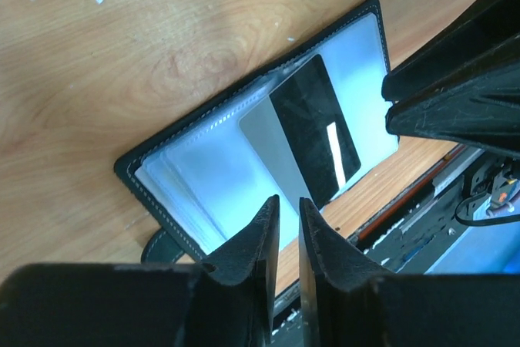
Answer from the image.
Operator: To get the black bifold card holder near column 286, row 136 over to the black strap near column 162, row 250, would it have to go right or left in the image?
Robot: left
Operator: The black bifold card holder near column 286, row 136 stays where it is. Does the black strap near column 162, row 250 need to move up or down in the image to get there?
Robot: up
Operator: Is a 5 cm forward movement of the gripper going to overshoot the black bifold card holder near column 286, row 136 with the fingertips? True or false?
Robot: True
